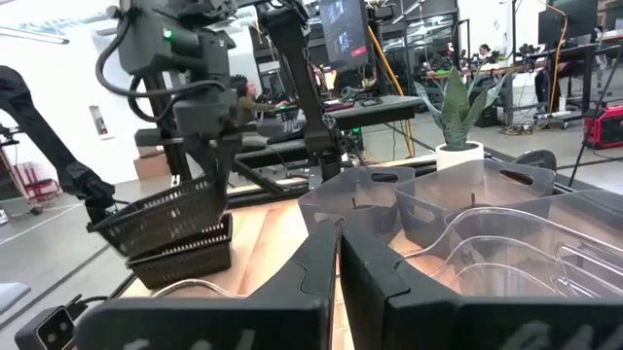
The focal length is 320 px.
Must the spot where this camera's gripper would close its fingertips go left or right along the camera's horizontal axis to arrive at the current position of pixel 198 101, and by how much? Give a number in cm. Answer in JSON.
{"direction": "left", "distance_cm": 13.2}

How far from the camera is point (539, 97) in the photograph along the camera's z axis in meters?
3.576

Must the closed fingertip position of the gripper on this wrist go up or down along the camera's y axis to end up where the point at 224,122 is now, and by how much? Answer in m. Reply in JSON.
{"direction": "up", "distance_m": 0.081}

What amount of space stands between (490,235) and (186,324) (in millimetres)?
408

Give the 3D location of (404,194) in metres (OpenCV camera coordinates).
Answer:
(0.142, 0.028, 0.479)

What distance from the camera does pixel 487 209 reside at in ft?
1.226

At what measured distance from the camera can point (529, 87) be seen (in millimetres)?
3564

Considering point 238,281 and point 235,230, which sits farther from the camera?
point 235,230

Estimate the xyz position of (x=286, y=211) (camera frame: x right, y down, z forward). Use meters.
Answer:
(-0.053, 0.077, 0.698)

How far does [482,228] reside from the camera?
0.375m

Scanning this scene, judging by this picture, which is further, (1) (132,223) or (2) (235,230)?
(2) (235,230)

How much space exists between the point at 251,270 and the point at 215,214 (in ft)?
0.398

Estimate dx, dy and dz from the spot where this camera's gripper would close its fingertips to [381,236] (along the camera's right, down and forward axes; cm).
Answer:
(10.0, 7.6, 38.6)

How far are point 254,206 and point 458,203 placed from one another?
0.449 meters

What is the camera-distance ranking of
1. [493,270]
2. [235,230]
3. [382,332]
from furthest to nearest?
[235,230] > [493,270] > [382,332]

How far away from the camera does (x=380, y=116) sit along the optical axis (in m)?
1.037

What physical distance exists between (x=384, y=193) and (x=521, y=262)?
11.01 inches

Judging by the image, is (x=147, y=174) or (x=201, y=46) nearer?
(x=201, y=46)

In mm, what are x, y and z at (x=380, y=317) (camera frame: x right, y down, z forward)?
(14, 29, 64)

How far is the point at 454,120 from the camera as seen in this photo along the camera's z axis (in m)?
0.630

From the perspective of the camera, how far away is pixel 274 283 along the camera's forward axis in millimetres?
63

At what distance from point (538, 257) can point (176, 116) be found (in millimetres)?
454

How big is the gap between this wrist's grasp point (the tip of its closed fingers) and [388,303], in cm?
5.1

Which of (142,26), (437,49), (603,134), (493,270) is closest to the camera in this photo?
(142,26)

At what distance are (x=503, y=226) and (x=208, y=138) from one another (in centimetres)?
36.7

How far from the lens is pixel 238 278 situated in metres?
0.475

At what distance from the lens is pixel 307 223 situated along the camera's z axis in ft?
1.674
